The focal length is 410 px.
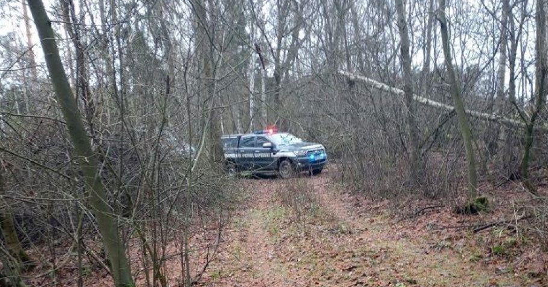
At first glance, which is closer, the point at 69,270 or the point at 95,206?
the point at 95,206

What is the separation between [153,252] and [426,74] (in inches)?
301

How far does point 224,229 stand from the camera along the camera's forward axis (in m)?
8.72

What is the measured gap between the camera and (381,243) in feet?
22.0

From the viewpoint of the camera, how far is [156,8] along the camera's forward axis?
508 centimetres

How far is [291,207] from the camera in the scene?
10066 millimetres

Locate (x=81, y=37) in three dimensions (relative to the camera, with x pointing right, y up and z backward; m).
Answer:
(-1.80, 0.99, -3.82)

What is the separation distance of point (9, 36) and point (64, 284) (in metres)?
3.60

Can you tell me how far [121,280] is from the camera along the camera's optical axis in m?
3.87

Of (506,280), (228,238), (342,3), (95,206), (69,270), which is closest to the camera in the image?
(95,206)

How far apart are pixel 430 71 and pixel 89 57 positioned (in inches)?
320

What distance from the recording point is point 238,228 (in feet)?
29.5

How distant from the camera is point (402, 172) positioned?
30.4ft

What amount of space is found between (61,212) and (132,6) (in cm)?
233

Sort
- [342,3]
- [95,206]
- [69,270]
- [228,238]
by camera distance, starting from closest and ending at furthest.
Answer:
[95,206]
[69,270]
[228,238]
[342,3]

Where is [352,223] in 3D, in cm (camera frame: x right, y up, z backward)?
(164, -165, -842)

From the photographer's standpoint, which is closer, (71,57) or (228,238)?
(71,57)

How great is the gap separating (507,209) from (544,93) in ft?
8.26

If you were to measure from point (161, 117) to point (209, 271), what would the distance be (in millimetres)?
2966

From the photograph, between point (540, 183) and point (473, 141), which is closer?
point (540, 183)

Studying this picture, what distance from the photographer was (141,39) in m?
5.16

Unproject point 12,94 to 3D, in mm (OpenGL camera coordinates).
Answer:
(-3242, 611, -5065)

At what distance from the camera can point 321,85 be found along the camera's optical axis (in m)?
12.8
